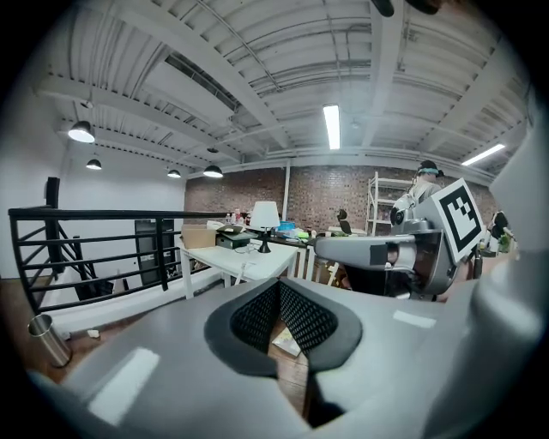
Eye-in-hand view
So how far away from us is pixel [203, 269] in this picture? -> 1.61 metres
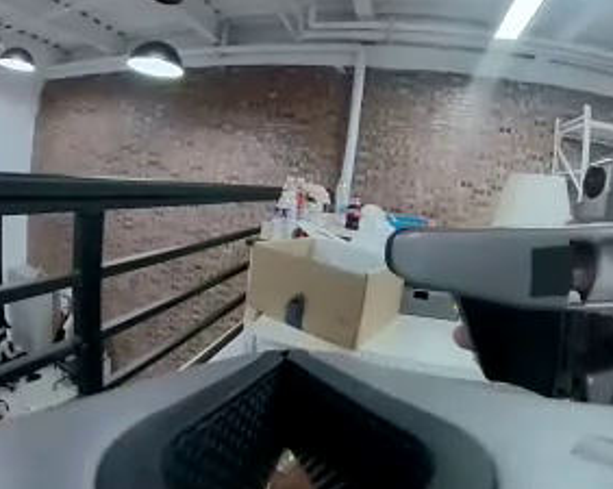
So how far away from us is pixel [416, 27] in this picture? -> 2.62 metres
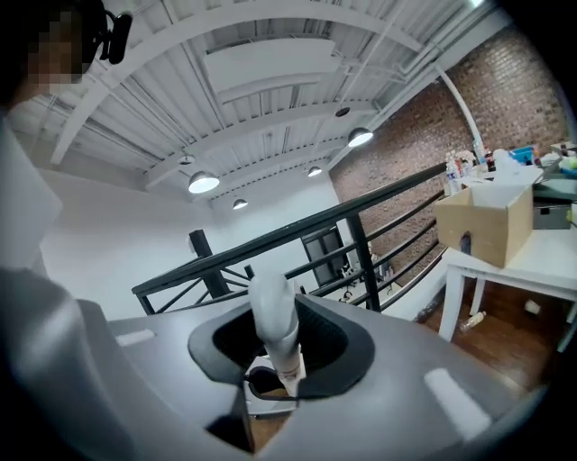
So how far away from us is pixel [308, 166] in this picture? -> 5.96 metres
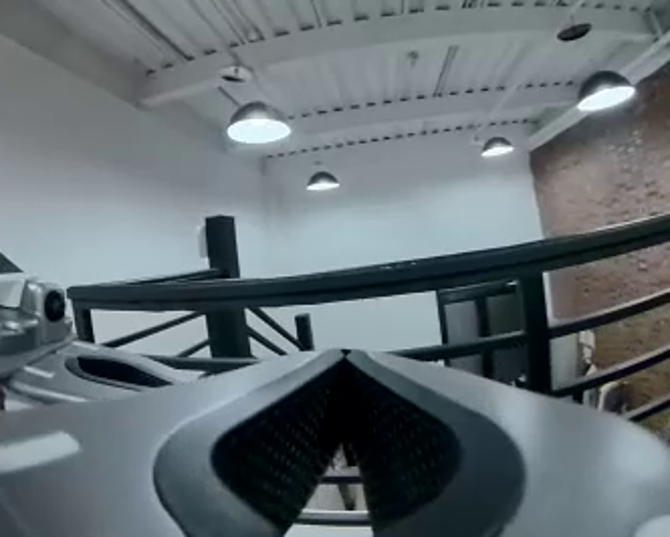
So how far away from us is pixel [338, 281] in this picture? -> 0.75 metres
